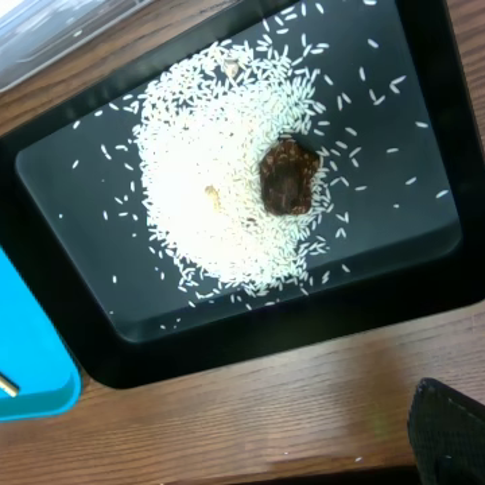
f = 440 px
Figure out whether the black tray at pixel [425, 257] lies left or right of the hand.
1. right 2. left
1

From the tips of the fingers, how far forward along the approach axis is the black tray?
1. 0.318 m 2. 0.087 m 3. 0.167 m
3

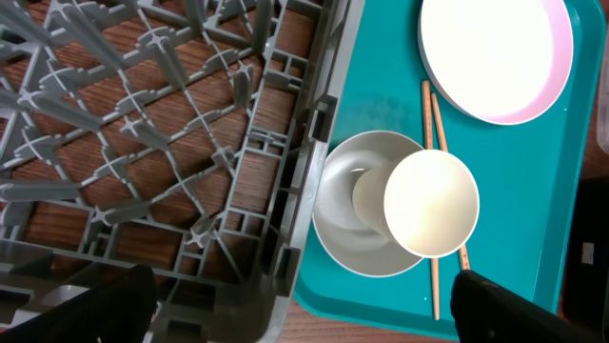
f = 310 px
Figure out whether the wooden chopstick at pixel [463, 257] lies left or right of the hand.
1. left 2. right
2

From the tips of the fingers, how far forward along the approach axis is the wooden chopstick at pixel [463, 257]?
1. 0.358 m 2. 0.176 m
2

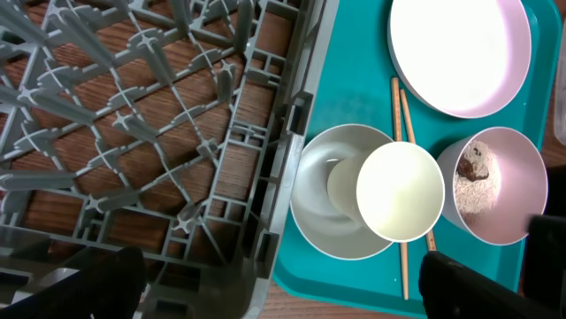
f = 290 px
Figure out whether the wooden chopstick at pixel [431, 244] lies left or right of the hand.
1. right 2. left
1

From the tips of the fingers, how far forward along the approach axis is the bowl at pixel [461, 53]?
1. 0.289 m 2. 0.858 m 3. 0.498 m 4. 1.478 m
1

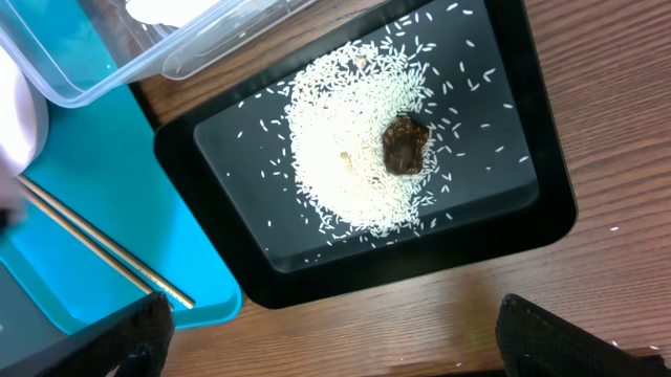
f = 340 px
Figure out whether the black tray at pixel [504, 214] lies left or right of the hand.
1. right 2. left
1

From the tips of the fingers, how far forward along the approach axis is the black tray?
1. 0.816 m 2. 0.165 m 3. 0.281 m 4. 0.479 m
2

